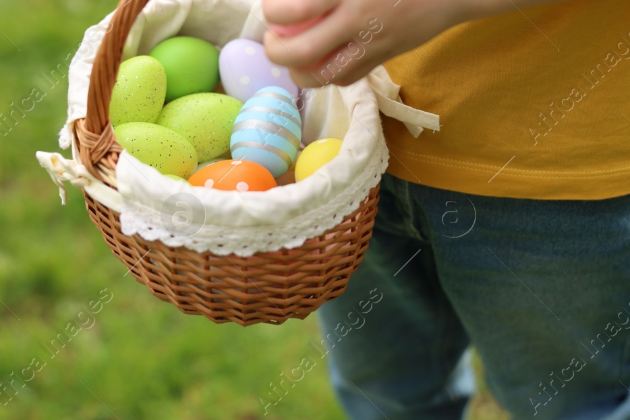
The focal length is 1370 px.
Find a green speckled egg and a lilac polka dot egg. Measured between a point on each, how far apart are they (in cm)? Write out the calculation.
Green speckled egg: pixel (203, 121), depth ~ 95.5 cm
Lilac polka dot egg: pixel (251, 71), depth ~ 95.1 cm
Gap across the image ~ 4.8 cm
Depth gap = 95.5 - 95.1 = 0.4 cm
Total distance = sqrt(gap across the image**2 + depth gap**2) = sqrt(4.8**2 + 0.4**2) = 4.8 cm
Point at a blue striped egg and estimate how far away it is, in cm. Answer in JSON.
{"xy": [268, 131], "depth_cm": 90.0}
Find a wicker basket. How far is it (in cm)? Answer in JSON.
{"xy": [188, 267], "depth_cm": 81.3}
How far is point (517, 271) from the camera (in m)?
0.90
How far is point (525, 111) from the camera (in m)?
0.85
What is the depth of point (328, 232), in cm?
81.3
